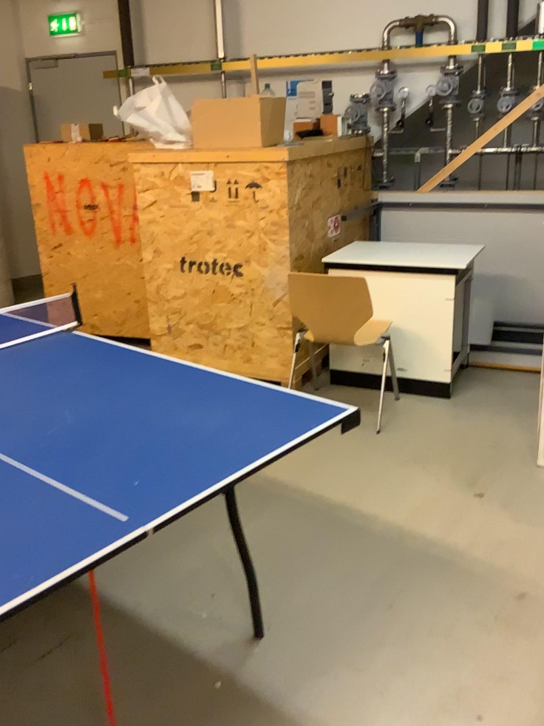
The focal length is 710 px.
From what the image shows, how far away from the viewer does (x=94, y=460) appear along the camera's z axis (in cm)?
173

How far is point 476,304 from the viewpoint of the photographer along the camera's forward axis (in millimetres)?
4681

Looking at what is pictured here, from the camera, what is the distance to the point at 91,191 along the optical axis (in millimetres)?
4809

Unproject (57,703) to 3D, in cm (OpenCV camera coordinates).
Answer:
(-59, 94, 199)

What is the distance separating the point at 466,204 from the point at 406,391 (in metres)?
1.52

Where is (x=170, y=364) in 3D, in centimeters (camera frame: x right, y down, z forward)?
(-34, 0, 237)

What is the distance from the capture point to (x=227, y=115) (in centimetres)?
381

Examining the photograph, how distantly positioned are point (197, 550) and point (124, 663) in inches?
23.8

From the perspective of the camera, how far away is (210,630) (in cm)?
224

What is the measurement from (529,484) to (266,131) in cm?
239

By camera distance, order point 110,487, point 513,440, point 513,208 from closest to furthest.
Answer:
point 110,487
point 513,440
point 513,208

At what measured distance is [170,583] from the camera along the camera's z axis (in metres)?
2.48

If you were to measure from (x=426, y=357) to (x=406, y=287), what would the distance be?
40 centimetres

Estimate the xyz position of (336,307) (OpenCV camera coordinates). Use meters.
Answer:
(0.32, -0.27, 3.43)

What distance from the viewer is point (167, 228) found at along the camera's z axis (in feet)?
13.4

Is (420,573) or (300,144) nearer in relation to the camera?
(420,573)

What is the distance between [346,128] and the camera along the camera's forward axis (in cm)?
468

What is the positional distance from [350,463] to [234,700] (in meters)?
1.44

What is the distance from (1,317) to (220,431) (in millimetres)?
1457

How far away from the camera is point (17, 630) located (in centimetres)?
228

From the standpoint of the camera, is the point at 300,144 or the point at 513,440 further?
the point at 300,144

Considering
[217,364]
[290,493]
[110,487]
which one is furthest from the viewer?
[217,364]

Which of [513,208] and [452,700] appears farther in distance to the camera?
[513,208]
